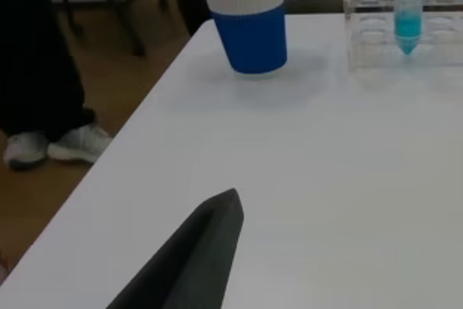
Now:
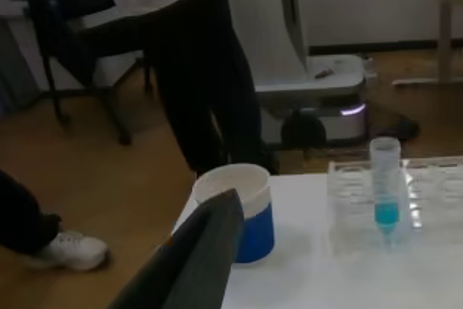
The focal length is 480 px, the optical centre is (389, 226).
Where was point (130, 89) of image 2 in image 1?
[145, 4]
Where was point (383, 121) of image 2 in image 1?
hidden
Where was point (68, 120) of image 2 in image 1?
[81, 30]
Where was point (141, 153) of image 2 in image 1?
[155, 64]
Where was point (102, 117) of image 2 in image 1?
[116, 30]
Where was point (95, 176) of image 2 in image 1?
[109, 84]
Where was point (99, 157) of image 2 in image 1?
[113, 67]
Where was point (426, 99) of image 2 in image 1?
hidden
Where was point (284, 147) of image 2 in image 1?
hidden
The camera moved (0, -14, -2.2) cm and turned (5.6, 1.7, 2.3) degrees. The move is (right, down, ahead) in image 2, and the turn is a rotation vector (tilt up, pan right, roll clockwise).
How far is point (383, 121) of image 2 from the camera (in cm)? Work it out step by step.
In image 1: hidden, so can't triangulate
Depth ≈ 242.1 cm
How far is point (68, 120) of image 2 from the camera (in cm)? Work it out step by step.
In image 1: (81, 30)
Lens distortion: too large to triangulate
Depth ≈ 253.7 cm
